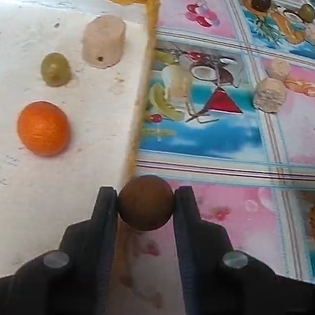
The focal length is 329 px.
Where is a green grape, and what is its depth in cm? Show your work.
Position in the image: (55, 68)
Edge pixels: (56, 52), (56, 87)
Size in pixels = 87 - 52 = 35 px
Physical size ≈ 2.7 cm
Distance from the camera = focal length * physical size / size in pixels = 329 * 2.7 / 35 = 25.4 cm
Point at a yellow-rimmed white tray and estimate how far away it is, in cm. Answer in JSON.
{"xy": [144, 86], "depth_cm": 22.1}
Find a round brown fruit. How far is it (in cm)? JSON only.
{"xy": [145, 204], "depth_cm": 11.4}
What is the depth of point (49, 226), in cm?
18.0
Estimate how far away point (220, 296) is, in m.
0.067
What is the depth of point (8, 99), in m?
0.234
